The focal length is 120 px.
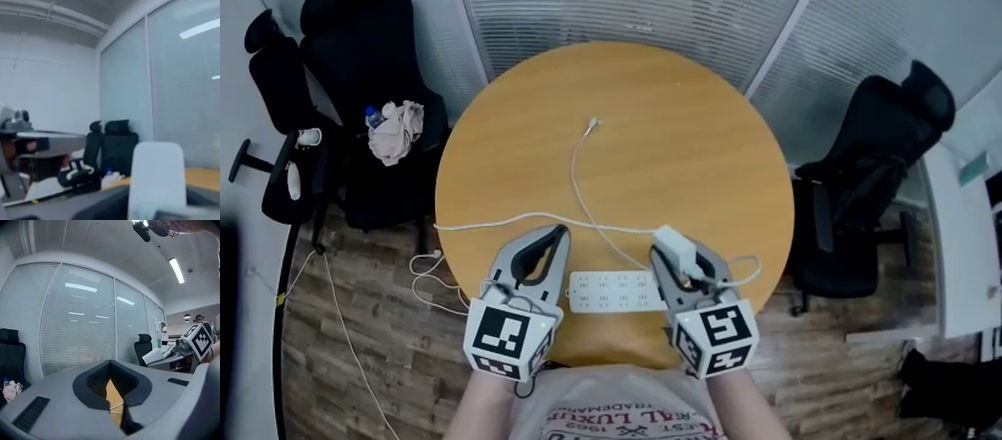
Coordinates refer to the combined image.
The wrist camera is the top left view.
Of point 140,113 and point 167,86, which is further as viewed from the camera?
point 140,113

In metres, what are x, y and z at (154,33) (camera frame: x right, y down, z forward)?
(0.391, -0.804, 1.078)

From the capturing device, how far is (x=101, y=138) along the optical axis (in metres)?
1.611

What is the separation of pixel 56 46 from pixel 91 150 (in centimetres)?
177.3

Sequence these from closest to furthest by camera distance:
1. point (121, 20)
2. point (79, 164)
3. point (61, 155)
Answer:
point (61, 155) < point (79, 164) < point (121, 20)

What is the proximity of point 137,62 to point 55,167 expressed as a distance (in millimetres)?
1291

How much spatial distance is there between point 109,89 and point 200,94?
1.272m

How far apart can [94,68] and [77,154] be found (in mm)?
1492

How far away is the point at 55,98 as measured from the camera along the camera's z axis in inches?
73.46

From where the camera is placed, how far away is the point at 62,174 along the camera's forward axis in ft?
5.103

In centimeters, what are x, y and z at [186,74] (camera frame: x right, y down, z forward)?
(55.4, -29.6, 76.4)

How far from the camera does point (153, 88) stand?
41.42 inches

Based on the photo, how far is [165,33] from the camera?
0.949 m

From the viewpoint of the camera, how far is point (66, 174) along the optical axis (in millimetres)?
1391

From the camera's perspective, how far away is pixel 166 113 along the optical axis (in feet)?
2.987

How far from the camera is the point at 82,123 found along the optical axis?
6.493 ft

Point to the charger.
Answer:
(156, 185)

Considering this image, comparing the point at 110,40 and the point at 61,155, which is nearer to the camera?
the point at 61,155
